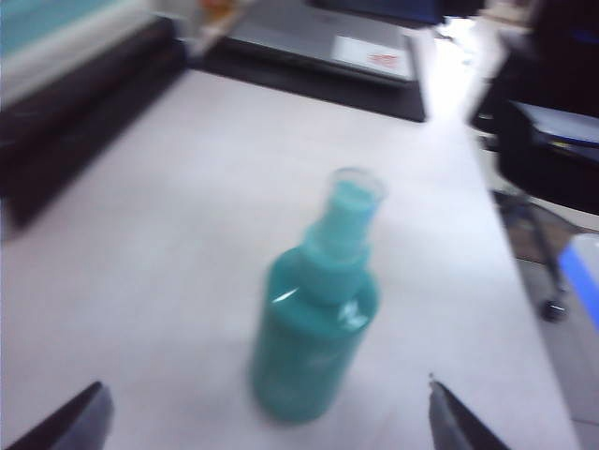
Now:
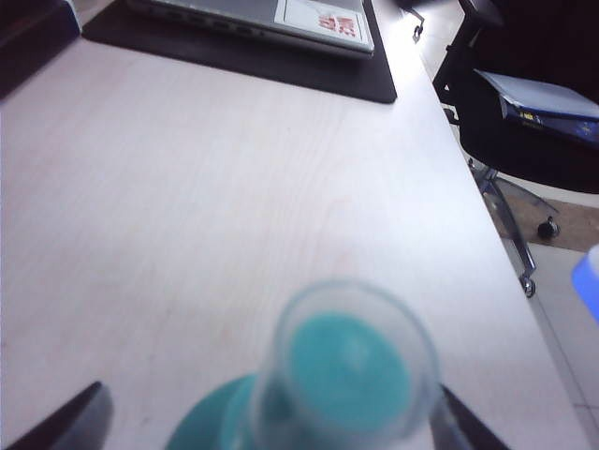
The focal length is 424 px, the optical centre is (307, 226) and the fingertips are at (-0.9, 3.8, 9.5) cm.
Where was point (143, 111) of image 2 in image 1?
[239, 119]
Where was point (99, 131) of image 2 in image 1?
[210, 131]
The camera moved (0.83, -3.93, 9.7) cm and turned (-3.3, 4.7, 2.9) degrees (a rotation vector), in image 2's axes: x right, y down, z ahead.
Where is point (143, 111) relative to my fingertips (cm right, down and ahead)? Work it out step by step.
Same point in image 1: (239, 119)
Lens distortion: small
Corrected for the turn = (239, 119) rotated by (3.3, -4.7, -2.9) degrees = (195, 95)
Disparity in x = 195 - 143 = 52 px
Pixels from centre = 195 - 307 = -112 px
Depth = (focal length * move right - pixels from centre * move ahead) / disparity = (424 * 0.83 - (-112) * 9.7) / 52 = (351.92 - (-1086.4)) / 52 = 1438.32 / 52 = 27.7 cm
Right of the camera = (x - centre x) * depth / focal length = (143 - 307) * 27.7 / 424 = -10.7 cm
Down from the camera = (y - centre y) * depth / focal length = (111 - 226) * 27.7 / 424 = -7.5 cm
From the fingertips = (right, down, depth) - fingertips = (-10.7, -7.5, 27.7) - (-0.9, 3.8, 9.5) = (-9.8, -11.3, 18.2) cm
If I closed now, would that point be between the fingertips? no
